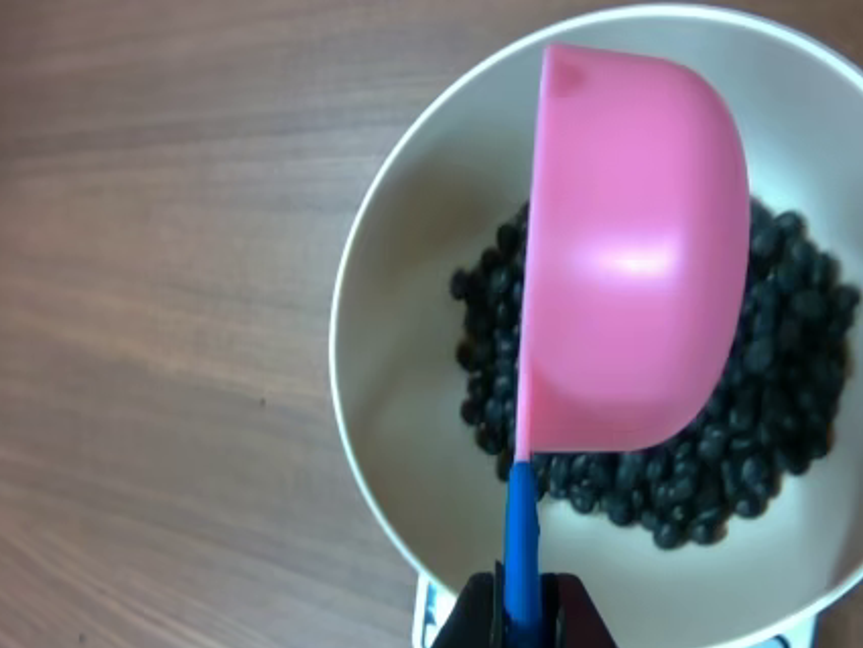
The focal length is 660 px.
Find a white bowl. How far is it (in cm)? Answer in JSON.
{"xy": [693, 600], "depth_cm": 17.7}
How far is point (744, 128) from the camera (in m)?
0.191
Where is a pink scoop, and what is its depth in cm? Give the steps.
Pixel: (640, 200)
Endpoints: (623, 449), (651, 60)
Size in the image = √((651 − 623)² + (449 − 60)²) = 390 px
Real size ≈ 6.2 cm
Distance from the camera = focal length × real size / size in the image = 660 × 6.2 / 390 = 10.5 cm
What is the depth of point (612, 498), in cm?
21.5
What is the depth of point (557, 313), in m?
0.096
